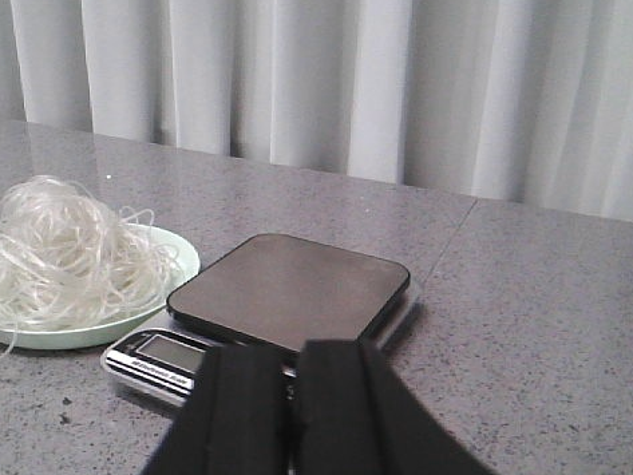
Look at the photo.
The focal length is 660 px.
Input: Which sits further from the lens, the spot at (4, 82) or the spot at (341, 257)? Answer in a sentence.
Output: Comparing the spot at (341, 257) with the spot at (4, 82), the object at greater depth is the spot at (4, 82).
Input: Is the spot at (325, 173) farther from the camera than the spot at (39, 101)? Return a boolean.
Output: false
Input: Say the depth of the spot at (534, 232). Tell me briefly.
Output: The depth of the spot at (534, 232) is 67 centimetres.
Input: Quick check: how far is the spot at (534, 232) from the spot at (325, 173)? Answer in a sentence.
Output: Going straight from the spot at (534, 232) to the spot at (325, 173) covers 26 centimetres.
Input: Which of the spot at (392, 440) and the spot at (406, 27) is the camera farther from? Answer in a sentence.
Output: Of the two, the spot at (392, 440) and the spot at (406, 27), the farther is the spot at (406, 27).
Input: Let me check the distance from the spot at (406, 27) to the spot at (341, 257). Answer in a sentence.
Output: The 3D distance between the spot at (406, 27) and the spot at (341, 257) comes to 33 centimetres.
